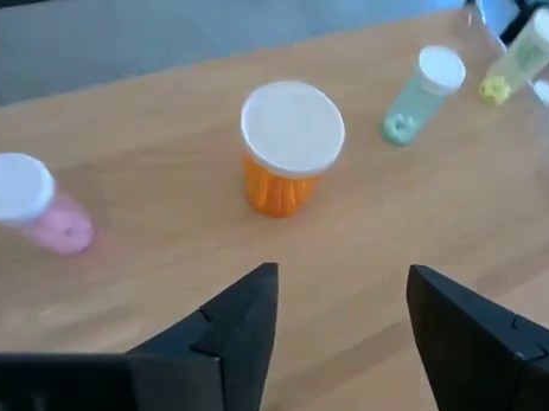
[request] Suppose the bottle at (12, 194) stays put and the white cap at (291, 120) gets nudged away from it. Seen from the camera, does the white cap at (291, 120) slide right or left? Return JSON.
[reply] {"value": "right"}
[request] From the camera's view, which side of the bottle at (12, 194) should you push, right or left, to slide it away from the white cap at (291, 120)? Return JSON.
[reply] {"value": "right"}
